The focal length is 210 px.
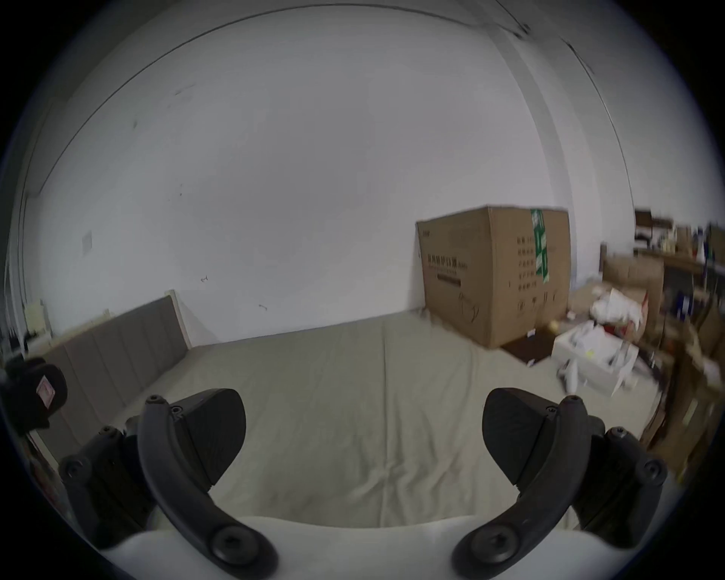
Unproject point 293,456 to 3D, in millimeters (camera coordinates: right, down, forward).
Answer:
(-152, 363, 362)

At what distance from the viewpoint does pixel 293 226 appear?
3.398 ft

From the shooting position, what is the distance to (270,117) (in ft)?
2.872

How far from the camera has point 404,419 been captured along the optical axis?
0.448 metres

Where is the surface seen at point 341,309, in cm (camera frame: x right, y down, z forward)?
(-11.4, 10.5, 115.9)

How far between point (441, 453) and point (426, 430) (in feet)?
0.235

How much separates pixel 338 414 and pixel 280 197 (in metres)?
1.012

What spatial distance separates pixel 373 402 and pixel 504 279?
56.3cm

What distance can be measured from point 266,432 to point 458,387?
523mm

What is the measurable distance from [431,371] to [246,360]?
761mm

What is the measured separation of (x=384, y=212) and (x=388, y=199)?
0.242 feet

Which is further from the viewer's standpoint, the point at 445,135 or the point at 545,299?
the point at 445,135

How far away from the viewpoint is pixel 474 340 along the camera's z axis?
0.746m

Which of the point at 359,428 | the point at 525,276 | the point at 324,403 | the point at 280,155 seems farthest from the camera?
the point at 280,155

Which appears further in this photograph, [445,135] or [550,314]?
[445,135]

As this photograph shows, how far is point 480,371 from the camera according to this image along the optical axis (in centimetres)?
56.0

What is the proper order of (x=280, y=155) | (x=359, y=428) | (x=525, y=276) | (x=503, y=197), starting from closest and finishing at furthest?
(x=359, y=428) < (x=525, y=276) < (x=280, y=155) < (x=503, y=197)

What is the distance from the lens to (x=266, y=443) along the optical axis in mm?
396

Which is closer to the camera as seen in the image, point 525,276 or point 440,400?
point 440,400

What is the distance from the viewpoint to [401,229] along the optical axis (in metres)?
1.118

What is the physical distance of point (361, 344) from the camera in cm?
87.7

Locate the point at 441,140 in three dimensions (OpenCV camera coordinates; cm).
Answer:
(47.2, -89.0, 101.9)

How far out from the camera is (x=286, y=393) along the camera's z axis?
1.950ft
